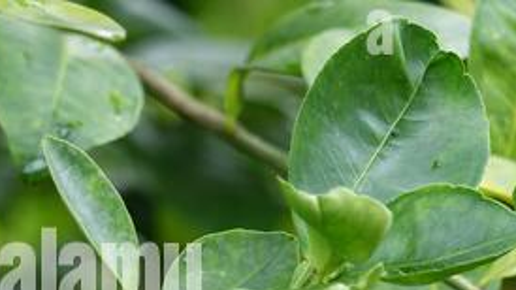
**From the camera, how far is the thin twig seen at [209, 119]? (Unit: centimeters) Just the number.**
83.9

